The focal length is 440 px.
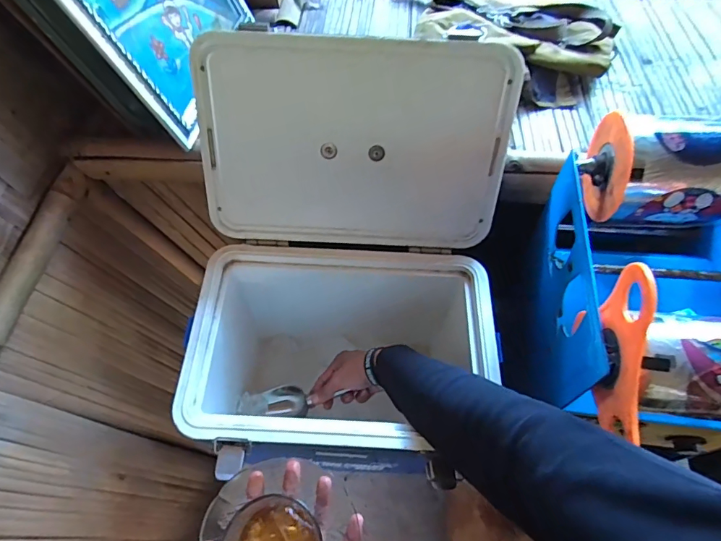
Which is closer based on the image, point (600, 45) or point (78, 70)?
point (78, 70)

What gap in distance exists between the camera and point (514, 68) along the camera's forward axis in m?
0.49

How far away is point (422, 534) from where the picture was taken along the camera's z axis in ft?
2.32

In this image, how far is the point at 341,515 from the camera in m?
0.72

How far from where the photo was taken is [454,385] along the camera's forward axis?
1.416ft

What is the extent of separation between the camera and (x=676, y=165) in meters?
0.44

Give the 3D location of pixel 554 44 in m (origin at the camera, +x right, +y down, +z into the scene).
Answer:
(0.289, -0.339, 0.670)

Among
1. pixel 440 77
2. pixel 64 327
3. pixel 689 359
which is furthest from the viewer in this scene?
pixel 64 327

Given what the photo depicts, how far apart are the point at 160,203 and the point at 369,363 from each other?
42.8 centimetres

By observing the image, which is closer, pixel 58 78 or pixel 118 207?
pixel 58 78

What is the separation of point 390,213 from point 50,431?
0.54 metres

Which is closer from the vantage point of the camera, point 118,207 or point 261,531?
point 261,531

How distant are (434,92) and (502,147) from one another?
10.5 cm

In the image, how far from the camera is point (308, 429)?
494mm

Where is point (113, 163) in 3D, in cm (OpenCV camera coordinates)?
(-35.6, -15.5, 62.7)

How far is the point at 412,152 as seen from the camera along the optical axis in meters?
0.55

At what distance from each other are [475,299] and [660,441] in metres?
0.27

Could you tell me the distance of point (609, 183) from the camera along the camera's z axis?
48.1 cm

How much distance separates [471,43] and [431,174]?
0.15 m

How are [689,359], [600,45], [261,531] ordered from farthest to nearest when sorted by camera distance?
[600,45] > [261,531] > [689,359]

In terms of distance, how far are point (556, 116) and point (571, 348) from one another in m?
0.36

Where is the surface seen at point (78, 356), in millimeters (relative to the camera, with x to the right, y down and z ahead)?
(-405, 123, 624)

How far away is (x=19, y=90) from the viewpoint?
57.2cm
